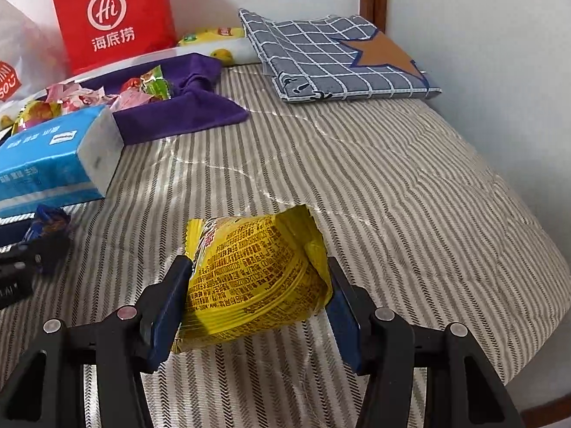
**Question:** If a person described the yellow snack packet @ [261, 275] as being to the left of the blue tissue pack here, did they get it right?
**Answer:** no

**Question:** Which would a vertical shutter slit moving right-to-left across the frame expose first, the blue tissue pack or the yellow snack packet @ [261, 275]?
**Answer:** the yellow snack packet

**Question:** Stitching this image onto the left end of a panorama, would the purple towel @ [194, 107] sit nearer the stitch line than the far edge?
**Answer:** no

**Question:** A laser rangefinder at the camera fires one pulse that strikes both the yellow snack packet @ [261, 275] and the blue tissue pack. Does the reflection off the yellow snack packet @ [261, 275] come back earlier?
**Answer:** yes

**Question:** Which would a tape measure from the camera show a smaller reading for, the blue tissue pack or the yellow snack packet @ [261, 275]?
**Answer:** the yellow snack packet

